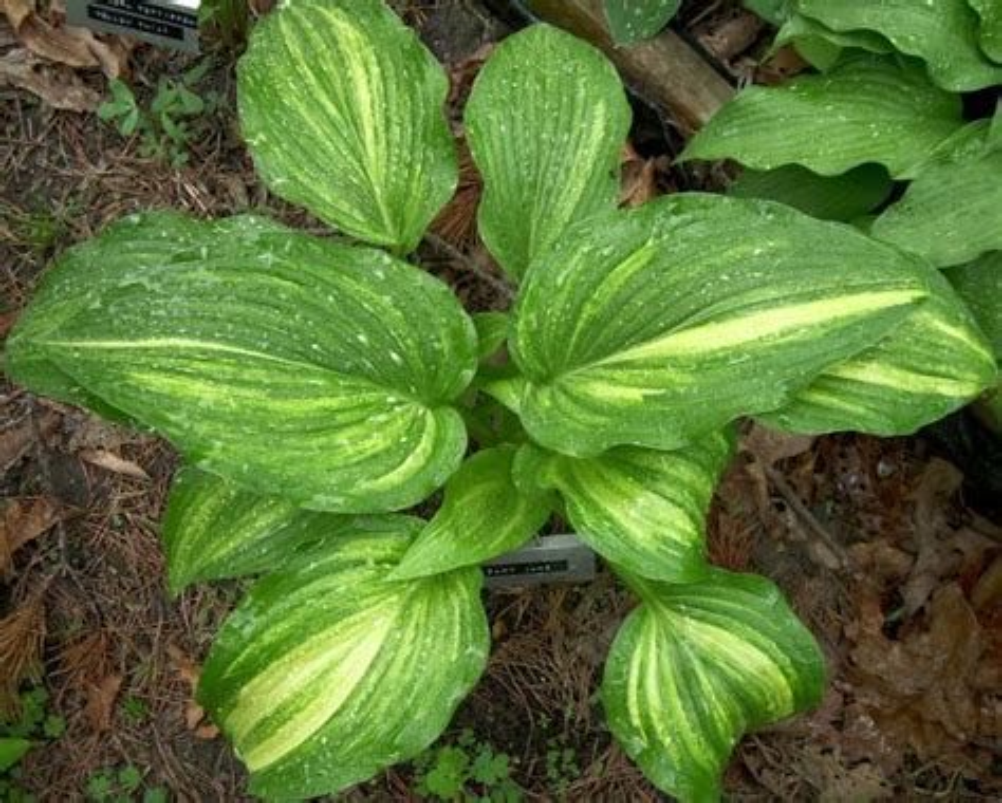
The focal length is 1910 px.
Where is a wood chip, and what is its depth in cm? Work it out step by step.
Position in the image: (113, 463)
Opposite edges: (81, 453), (149, 476)
Size in the image = √((149 − 81)² + (476 − 453)²) = 72 px
Real size ≈ 4.3 cm
Distance = focal length × real size / size in the image = 1910 × 4.3 / 72 = 114.1 cm
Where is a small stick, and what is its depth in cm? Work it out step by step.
Position in the image: (806, 514)
Opposite edges: (764, 465), (850, 565)
Size in the image = √((850 − 764)² + (565 − 465)²) = 132 px
Real size ≈ 7.9 cm
Distance = focal length × real size / size in the image = 1910 × 7.9 / 132 = 114.3 cm
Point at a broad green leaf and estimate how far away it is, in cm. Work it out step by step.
Position in the image: (261, 353)
Opposite edges: (36, 294), (459, 417)
Size in the image = √((459 − 36)² + (417 − 294)²) = 441 px
Real size ≈ 20.2 cm
Distance = focal length × real size / size in the image = 1910 × 20.2 / 441 = 87.5 cm
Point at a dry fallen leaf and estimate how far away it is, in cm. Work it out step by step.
Position in the image: (939, 535)
Opposite edges: (918, 609), (945, 461)
Size in the image = √((945 − 918)² + (609 − 461)²) = 150 px
Real size ≈ 8.9 cm
Distance = focal length × real size / size in the image = 1910 × 8.9 / 150 = 113.3 cm
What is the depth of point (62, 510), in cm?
115.2
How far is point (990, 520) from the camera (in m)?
1.148
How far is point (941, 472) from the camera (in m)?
1.143
